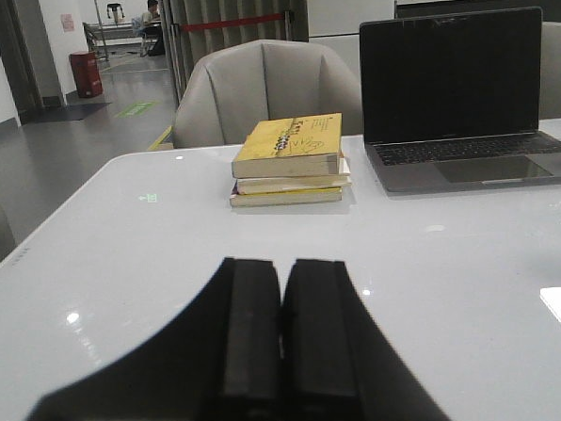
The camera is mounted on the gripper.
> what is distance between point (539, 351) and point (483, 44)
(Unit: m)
0.58 meters
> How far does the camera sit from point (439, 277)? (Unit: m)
0.45 meters
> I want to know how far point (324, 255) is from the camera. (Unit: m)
0.50 meters
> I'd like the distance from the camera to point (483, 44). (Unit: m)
0.76 meters
